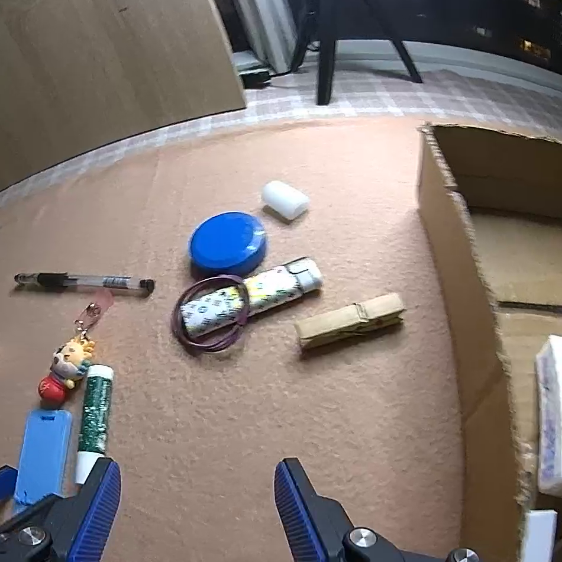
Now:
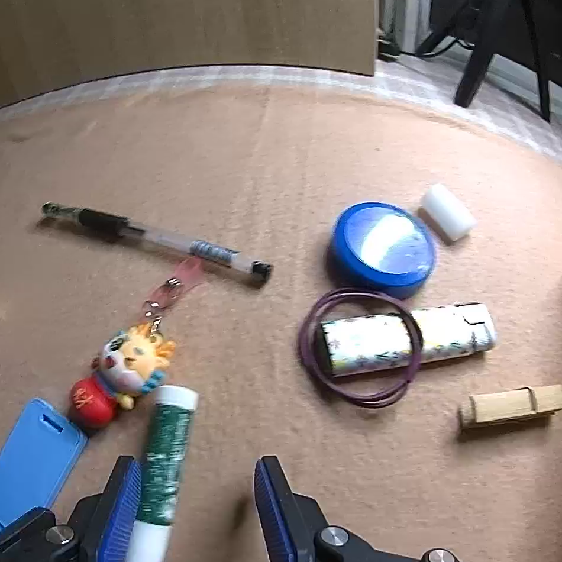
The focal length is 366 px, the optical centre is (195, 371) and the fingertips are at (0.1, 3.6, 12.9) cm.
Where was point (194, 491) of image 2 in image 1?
[115, 431]
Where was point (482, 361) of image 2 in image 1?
[319, 298]
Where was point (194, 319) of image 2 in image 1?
[110, 326]
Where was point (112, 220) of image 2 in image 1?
[58, 276]
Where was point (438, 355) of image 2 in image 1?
[268, 303]
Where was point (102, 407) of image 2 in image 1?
[56, 390]
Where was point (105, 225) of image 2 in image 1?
[53, 281]
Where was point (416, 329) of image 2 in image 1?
[244, 290]
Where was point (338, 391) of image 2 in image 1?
[196, 346]
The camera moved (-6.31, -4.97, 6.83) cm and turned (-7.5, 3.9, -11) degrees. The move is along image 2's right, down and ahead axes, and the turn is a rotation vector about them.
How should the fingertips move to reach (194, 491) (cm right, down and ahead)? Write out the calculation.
In image 1: (115, 431)
Lens distortion: small
With the camera's turn undone = (115, 431) rotated by (7.5, -3.9, 11) degrees = (84, 365)
Parallax in y = 365 - 491 = -126 px
Pixels from centre = 365 - 371 = -6 px
Depth = (focal length * move down - pixels from centre * move ahead) / parallax = (366 * (-4.97) - (-6) * 6.83) / (-126) = (-1819.02 - (-40.98)) / (-126) = -1778.04 / (-126) = 14.1 cm
Right of the camera ≈ 0.0 cm
Down from the camera ≈ 4.8 cm
From the fingertips = (right, down, depth) - fingertips = (0.0, 4.8, 14.1) - (0.1, 3.6, 12.9) = (-0.1, 1.2, 1.2) cm
Between the fingers? maybe
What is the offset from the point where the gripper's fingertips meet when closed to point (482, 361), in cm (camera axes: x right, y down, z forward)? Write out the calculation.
In image 1: (319, 298)
Lens distortion: too large to triangulate
Estimated depth ≈ 12.6 cm
Right of the camera ≈ 12.8 cm
Down from the camera ≈ -0.5 cm
From the fingertips = (right, down, depth) - fingertips = (12.8, -0.5, 12.6) - (0.1, 3.6, 12.9) = (12.7, -4.1, -0.3) cm
Between the fingers? no
